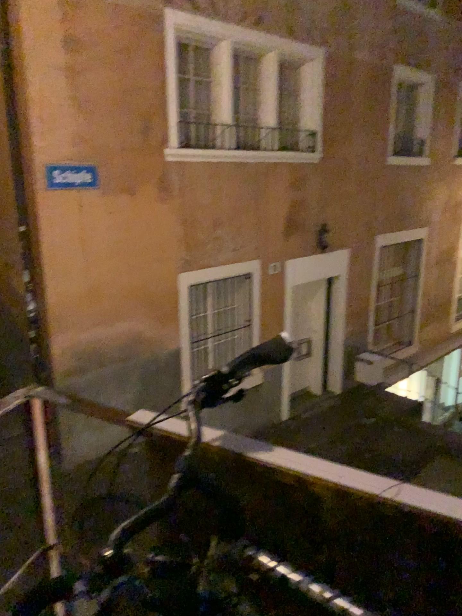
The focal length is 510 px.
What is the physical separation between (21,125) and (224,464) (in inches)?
166

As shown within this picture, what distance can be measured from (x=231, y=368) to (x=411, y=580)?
455 mm

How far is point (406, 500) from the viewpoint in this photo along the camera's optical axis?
2.59 feet

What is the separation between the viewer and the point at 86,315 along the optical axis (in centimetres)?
491

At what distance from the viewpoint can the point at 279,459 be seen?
90cm

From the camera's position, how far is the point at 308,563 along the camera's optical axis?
0.98 metres

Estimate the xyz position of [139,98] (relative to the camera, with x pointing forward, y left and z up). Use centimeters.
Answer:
(496, 88, 198)

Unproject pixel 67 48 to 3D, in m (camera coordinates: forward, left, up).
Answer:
(4.39, 1.41, 2.19)

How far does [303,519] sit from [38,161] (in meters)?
4.24

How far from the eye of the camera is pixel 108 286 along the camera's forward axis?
4.99 metres

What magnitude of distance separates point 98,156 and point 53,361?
1.99 metres

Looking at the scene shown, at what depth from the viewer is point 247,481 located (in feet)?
3.23

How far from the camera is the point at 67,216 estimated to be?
15.3ft

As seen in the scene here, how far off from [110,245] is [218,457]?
427 centimetres

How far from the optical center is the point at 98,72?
4.62 m

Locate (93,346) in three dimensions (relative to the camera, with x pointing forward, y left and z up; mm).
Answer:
(4988, 1336, -444)

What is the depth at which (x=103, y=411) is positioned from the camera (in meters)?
1.08
